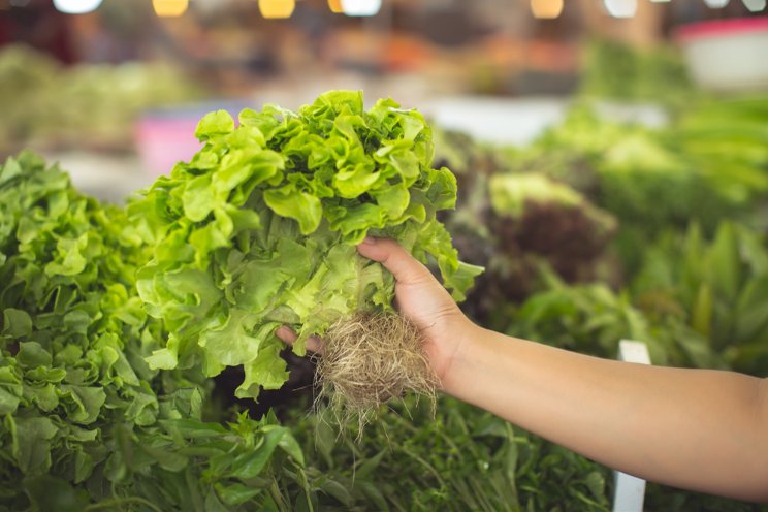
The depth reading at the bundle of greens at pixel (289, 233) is 70.8 cm.
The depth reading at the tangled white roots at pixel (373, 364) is 70.6 cm.
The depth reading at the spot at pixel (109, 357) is 79.9 cm.
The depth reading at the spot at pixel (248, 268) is 69.6 cm.
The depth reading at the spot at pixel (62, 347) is 81.9 cm.
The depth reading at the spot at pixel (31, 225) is 89.1 cm.
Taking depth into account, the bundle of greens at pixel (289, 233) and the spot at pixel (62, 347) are 26.1 cm apart.
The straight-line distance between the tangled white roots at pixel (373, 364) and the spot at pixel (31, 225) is 40.0 cm.
